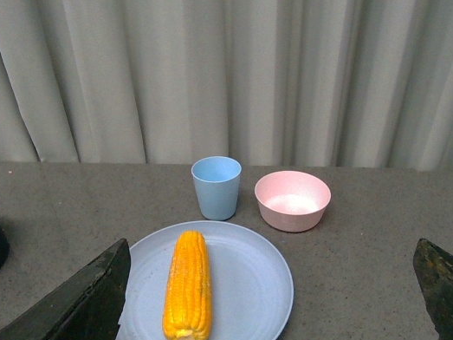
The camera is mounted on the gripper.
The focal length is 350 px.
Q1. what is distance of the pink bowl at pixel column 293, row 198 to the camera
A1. 59.4 centimeters.

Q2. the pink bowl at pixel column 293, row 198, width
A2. 11.2 centimeters.

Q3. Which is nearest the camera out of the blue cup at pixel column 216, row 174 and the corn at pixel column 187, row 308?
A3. The corn.

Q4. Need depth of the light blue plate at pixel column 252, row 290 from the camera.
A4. 42.7 centimeters.

